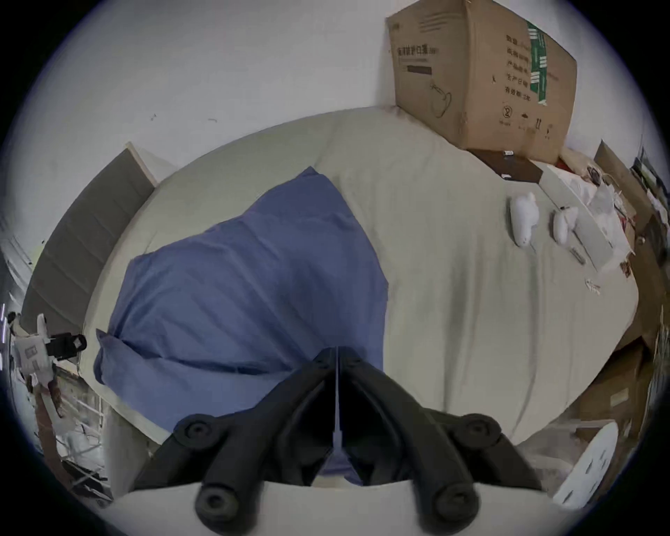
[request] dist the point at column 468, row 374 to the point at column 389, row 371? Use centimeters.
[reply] 8.5 centimeters
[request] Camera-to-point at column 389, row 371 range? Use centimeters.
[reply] 17.3 centimeters
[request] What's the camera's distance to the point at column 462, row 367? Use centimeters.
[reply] 15.9 centimeters
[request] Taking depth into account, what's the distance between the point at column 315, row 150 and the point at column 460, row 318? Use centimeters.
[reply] 50.8 centimeters
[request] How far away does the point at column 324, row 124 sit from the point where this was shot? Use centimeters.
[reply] 62.7 centimeters
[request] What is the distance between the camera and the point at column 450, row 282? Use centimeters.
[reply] 21.4 centimeters
